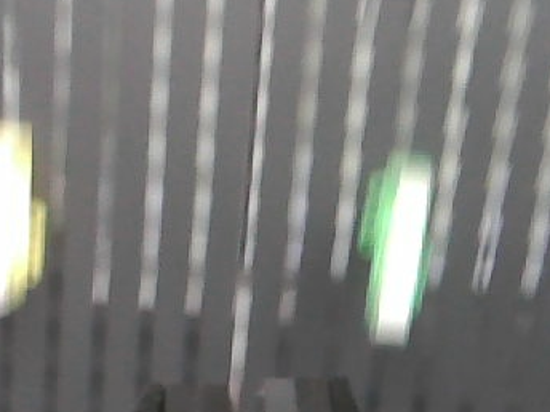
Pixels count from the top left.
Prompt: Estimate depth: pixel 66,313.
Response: 0.270 meters

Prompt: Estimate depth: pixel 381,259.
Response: 0.274 meters

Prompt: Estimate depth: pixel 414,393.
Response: 0.281 meters

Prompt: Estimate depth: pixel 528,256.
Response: 0.278 meters

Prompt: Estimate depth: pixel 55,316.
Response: 0.270 meters

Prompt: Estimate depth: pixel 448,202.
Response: 0.273 meters

